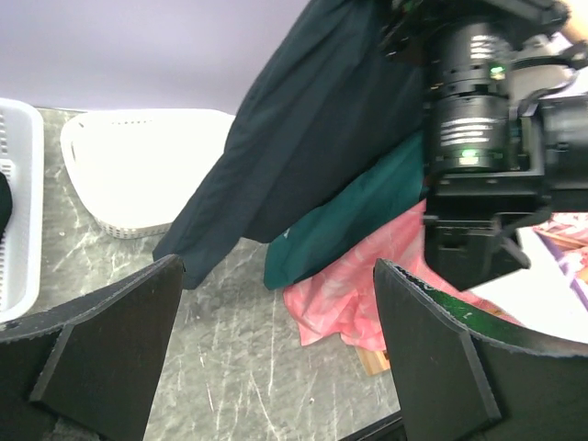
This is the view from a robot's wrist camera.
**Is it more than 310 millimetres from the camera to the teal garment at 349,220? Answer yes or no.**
Yes

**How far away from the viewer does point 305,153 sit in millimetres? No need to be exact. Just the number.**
386

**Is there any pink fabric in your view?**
Yes, there is.

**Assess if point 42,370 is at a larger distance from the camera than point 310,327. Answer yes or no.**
No

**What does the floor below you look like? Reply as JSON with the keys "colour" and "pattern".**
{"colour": "grey", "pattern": "mottled"}

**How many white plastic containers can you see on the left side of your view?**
I can see two white plastic containers there.

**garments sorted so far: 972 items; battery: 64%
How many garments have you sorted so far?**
I have sorted 972 items so far.

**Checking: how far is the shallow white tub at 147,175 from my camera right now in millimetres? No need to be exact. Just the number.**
648

